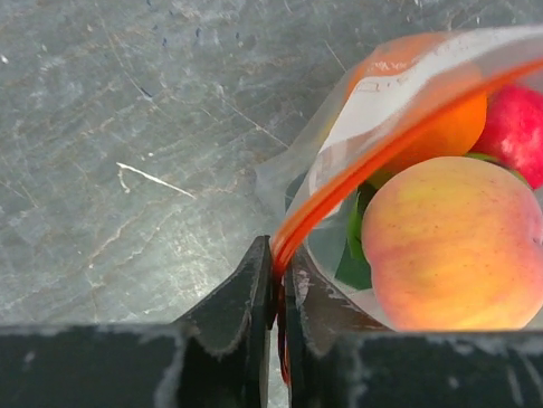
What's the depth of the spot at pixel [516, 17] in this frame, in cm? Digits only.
34.4
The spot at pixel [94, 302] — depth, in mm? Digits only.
362
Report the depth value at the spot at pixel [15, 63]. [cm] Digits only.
34.6
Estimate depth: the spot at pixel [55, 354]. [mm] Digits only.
33
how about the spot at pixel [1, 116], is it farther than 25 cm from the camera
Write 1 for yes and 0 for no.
1
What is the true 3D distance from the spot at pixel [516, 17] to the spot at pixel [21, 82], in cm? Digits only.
40.5
